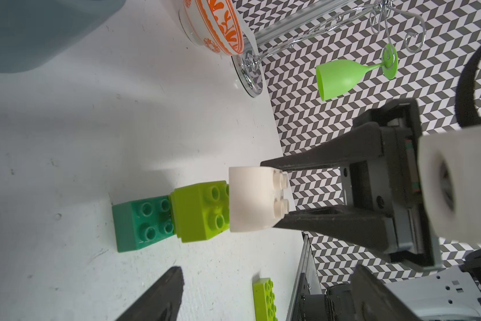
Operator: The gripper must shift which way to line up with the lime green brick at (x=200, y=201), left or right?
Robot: left
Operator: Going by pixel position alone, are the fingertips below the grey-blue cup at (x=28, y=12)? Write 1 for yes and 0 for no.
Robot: 1
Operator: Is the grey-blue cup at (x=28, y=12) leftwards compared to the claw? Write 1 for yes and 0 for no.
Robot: 1
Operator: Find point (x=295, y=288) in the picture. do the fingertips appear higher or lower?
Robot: higher
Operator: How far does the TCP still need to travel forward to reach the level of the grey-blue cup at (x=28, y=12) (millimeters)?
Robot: approx. 25 millimeters
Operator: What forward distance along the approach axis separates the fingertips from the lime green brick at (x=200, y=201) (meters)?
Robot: approx. 0.050 meters
